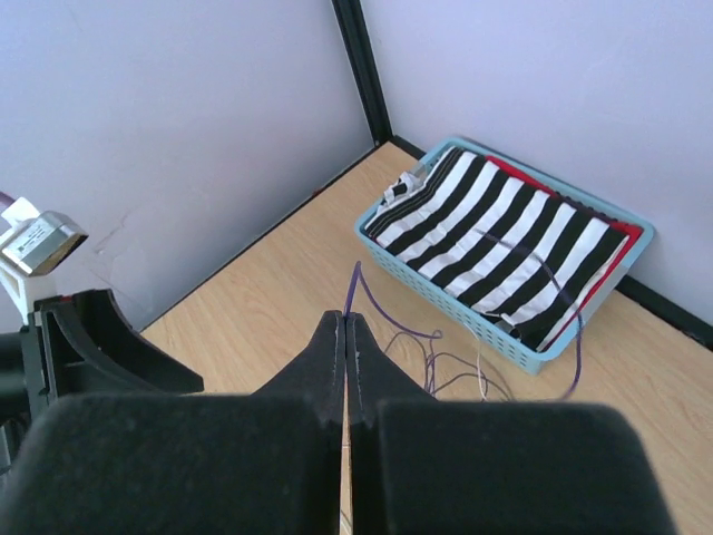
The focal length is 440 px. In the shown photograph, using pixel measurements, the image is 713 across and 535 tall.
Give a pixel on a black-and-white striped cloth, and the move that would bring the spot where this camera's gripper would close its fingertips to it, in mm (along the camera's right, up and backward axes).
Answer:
[501, 240], offset (184, 55, -397)

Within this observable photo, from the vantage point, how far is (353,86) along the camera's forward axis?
741 millimetres

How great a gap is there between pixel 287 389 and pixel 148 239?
0.678 metres

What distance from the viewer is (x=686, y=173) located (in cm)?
40.0

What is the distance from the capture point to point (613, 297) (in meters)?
0.531

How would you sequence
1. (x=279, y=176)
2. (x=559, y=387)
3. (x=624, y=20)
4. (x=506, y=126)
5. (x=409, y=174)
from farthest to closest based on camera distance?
(x=279, y=176)
(x=409, y=174)
(x=506, y=126)
(x=559, y=387)
(x=624, y=20)

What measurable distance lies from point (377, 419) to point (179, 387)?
1.270 ft

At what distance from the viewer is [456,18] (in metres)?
0.496

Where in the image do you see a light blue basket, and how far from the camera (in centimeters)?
(445, 295), 50.4 centimeters

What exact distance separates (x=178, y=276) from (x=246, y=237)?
0.443ft

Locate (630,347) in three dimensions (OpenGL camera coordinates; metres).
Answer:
(0.311, -0.088, -0.497)

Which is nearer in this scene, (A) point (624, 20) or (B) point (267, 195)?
(A) point (624, 20)

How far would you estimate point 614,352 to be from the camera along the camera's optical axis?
498mm

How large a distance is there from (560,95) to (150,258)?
0.620 meters

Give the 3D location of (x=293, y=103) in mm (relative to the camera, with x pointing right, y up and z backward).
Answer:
(-104, 264, -690)

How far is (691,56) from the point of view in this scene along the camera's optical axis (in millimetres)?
331

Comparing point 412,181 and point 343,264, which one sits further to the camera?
point 343,264

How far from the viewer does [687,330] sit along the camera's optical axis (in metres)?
0.504

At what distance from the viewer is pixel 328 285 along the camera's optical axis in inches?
25.69
